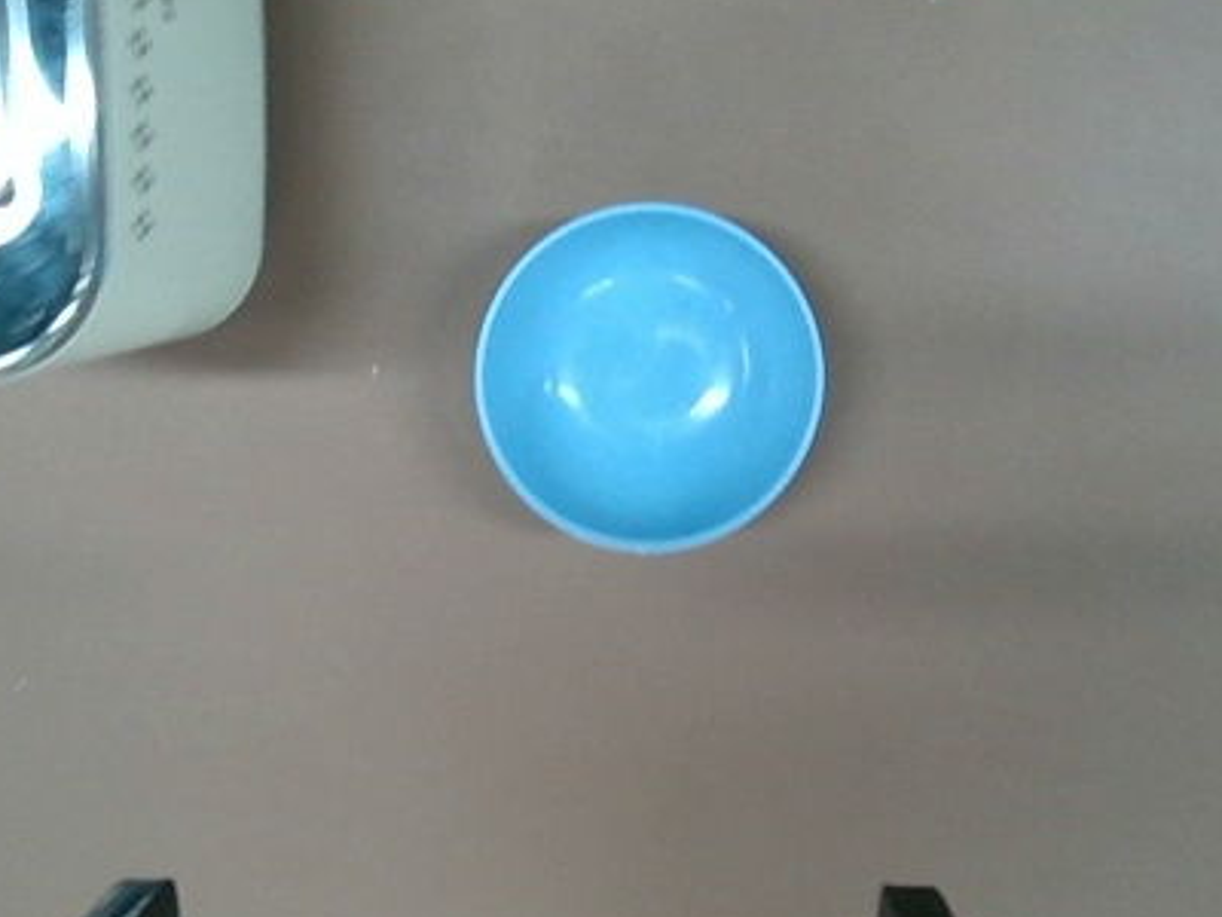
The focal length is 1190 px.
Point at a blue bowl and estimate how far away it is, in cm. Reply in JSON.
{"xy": [649, 349], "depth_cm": 49.4}
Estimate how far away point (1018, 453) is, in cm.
51.6
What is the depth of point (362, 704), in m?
0.550
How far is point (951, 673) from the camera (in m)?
0.540
